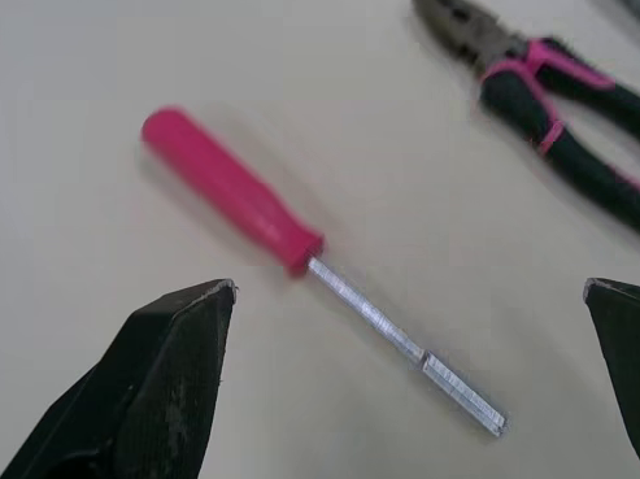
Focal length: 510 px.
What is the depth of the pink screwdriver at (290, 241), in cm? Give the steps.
Real span ≈ 17.3 cm
Opposite edges: (152, 116), (502, 433)
Span in pixels = √((502 − 152)² + (433 − 116)²) = 472 px
Depth = focal length × real span ÷ span in pixels = 510 × 17.3 ÷ 472 = 18.7 cm
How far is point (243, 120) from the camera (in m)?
0.227
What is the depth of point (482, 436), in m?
0.170
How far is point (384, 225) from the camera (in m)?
0.207
